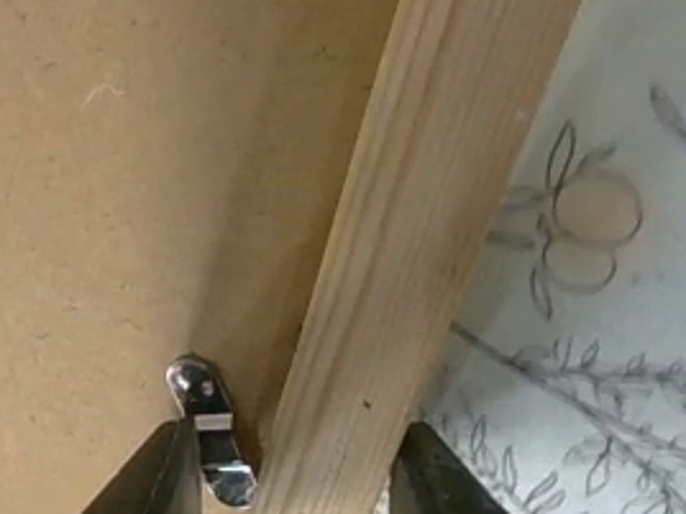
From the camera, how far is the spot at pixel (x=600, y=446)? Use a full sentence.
In this image, the depth of the spot at pixel (x=600, y=446) is roughly 5.8 in.

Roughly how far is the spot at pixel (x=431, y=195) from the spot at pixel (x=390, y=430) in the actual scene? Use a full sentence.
A string stretched from the spot at pixel (x=431, y=195) to the spot at pixel (x=390, y=430) would measure 1.4 in.

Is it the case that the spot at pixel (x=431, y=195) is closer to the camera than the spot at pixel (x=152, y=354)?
yes

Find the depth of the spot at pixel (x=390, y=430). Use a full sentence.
The scene depth at the spot at pixel (x=390, y=430) is 5.7 in.

